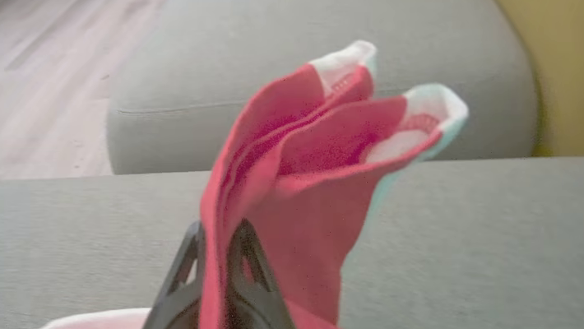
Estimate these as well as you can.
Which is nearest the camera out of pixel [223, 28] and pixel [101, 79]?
pixel [223, 28]
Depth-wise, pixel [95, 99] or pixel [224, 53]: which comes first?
pixel [224, 53]
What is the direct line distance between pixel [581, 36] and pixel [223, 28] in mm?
423 millimetres
